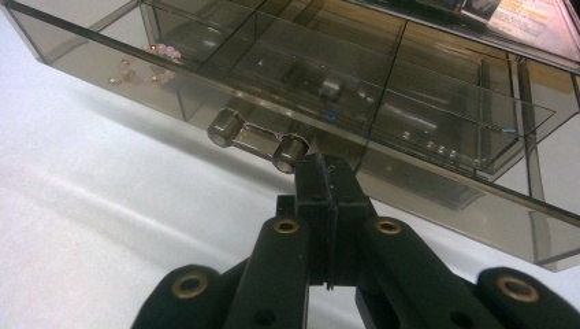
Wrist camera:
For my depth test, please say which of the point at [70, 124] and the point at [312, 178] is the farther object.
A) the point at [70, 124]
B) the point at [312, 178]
A
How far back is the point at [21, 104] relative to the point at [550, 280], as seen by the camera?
1.0 inches.
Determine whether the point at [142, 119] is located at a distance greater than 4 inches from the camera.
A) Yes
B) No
A
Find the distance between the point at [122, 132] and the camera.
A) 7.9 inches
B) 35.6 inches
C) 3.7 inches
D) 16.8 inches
A
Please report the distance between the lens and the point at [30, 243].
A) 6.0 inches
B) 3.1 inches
A
